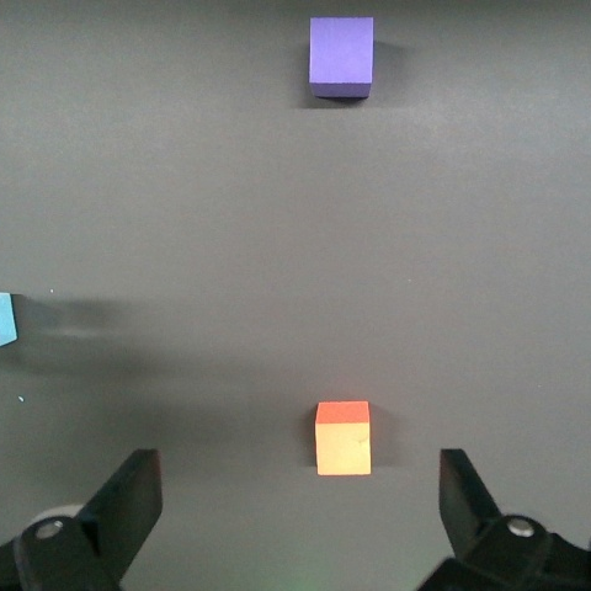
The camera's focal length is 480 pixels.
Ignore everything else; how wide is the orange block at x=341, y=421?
2.4 inches

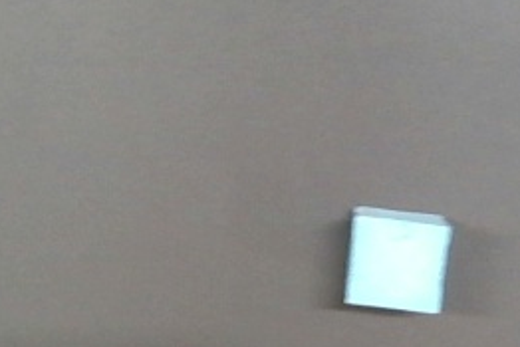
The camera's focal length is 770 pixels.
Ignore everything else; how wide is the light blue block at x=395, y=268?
2.5 inches

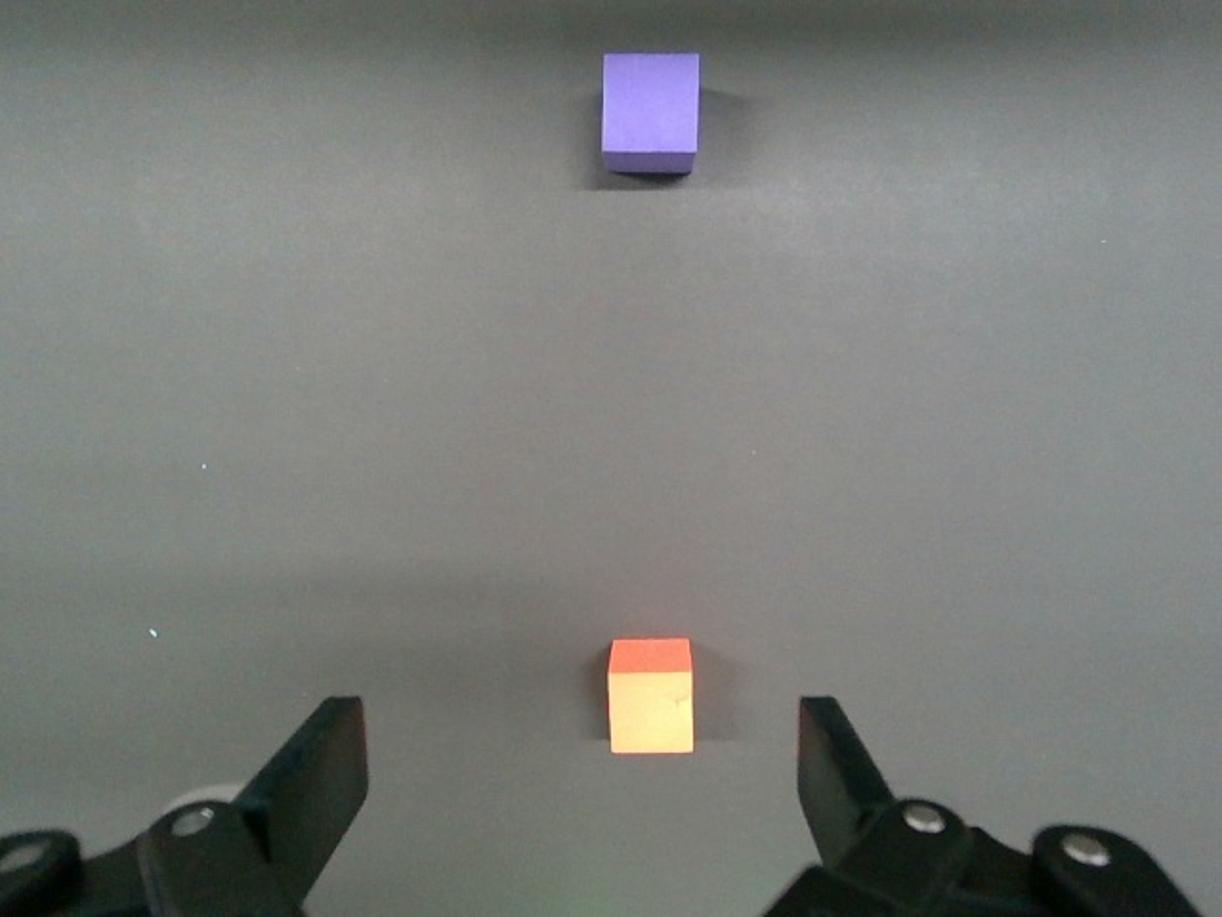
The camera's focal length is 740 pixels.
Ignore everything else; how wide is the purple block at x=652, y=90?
2.3 inches

